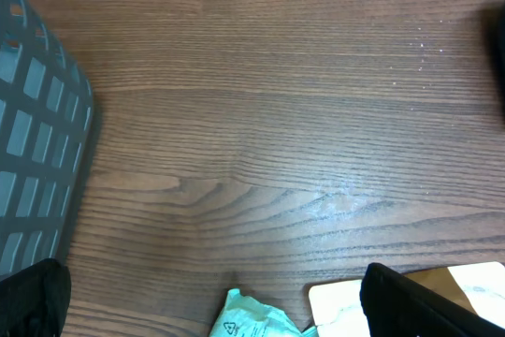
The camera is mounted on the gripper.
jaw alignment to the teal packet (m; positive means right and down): 0.03, 0.13
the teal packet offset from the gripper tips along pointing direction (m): 0.09
